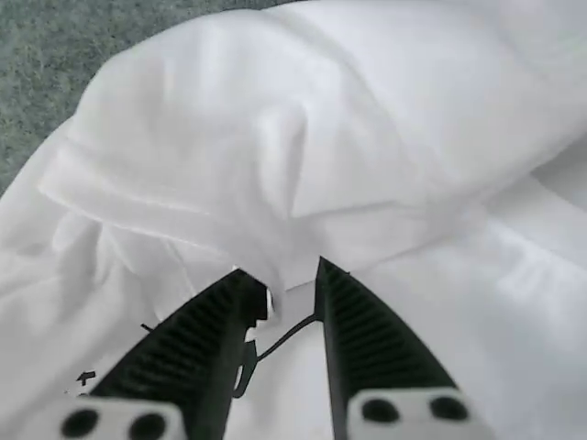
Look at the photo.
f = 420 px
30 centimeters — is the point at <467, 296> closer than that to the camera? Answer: yep
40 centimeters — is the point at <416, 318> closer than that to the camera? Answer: yep
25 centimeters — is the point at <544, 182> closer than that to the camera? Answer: yep
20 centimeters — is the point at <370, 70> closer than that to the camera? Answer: yep
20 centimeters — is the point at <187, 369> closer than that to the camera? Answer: yep
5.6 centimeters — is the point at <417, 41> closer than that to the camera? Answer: nope
